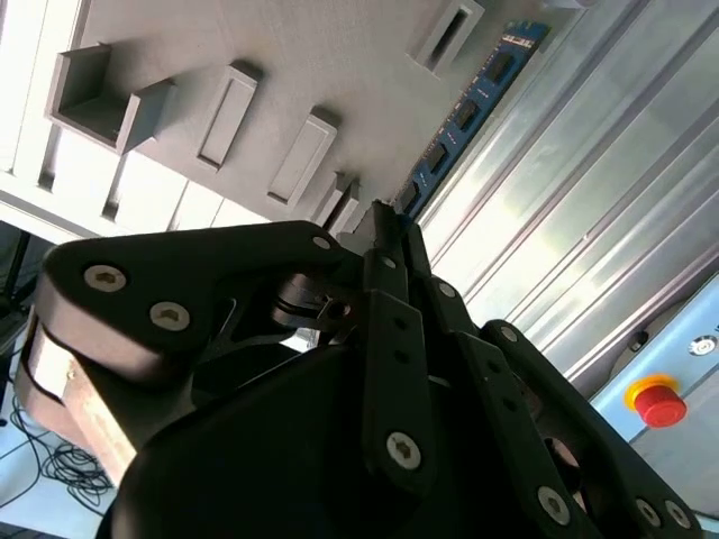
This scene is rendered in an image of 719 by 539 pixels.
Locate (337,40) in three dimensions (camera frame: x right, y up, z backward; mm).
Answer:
(-11, 115, -227)

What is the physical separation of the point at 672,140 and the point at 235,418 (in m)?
0.296

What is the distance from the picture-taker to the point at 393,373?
8.1 centimetres

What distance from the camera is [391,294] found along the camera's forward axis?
110 millimetres

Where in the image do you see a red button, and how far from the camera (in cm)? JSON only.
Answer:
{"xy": [657, 402], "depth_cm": 29.7}

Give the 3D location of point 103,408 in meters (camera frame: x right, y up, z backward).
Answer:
(-0.039, -0.022, -0.067)

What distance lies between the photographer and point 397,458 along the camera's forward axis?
2.58 inches

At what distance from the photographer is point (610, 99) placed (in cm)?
24.6

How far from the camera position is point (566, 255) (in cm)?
29.9

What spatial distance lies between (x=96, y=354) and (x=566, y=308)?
317 millimetres

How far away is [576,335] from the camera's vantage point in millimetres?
334

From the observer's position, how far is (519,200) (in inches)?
10.95

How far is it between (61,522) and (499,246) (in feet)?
7.185

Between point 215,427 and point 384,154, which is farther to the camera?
point 384,154

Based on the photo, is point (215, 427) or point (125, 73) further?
point (125, 73)

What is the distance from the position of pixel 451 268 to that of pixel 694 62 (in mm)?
176

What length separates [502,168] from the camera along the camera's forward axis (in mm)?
267

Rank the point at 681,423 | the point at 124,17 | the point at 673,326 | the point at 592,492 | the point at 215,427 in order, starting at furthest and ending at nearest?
the point at 681,423
the point at 673,326
the point at 124,17
the point at 592,492
the point at 215,427
